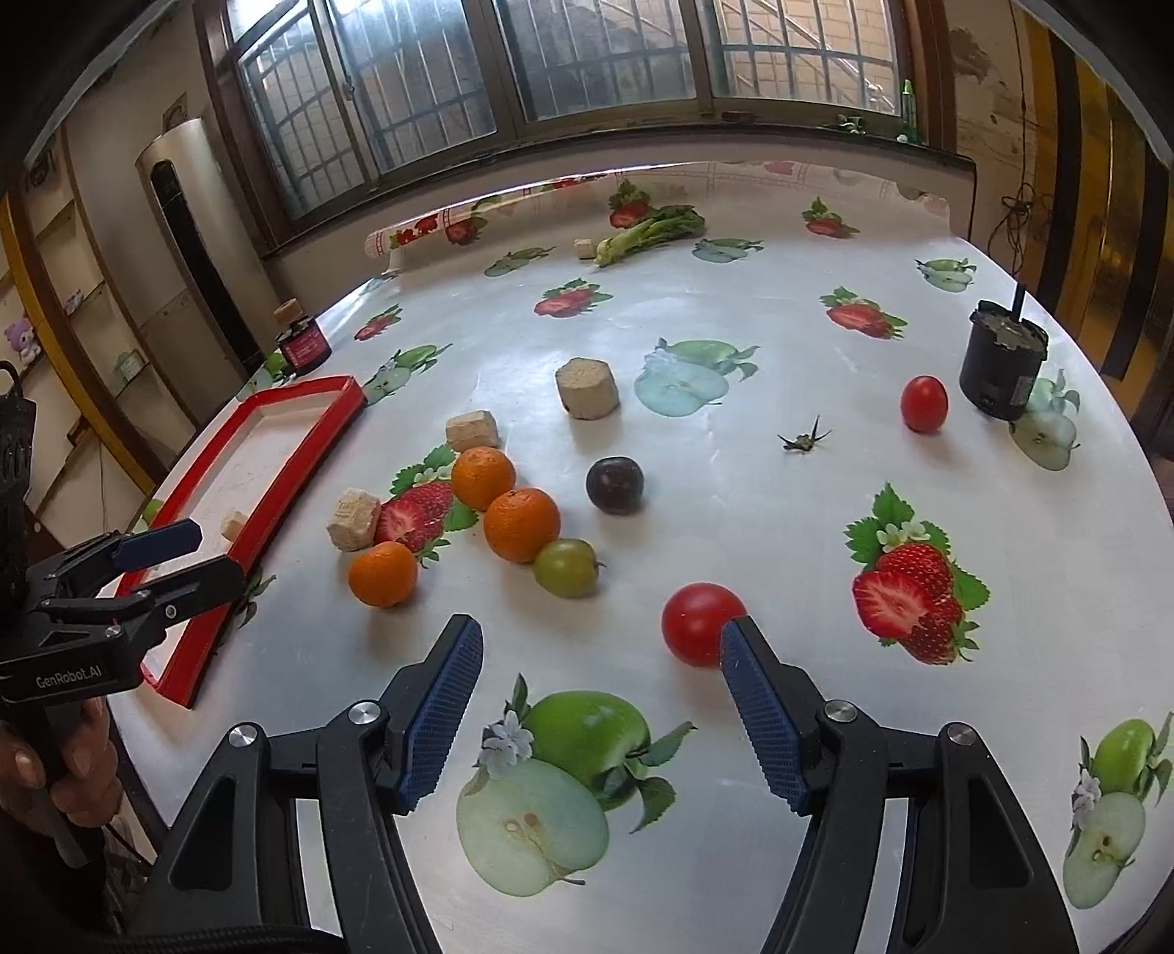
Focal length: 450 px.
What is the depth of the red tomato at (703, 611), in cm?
16.5
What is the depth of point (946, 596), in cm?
15.6
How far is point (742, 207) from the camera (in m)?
0.483
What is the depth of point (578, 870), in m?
0.123
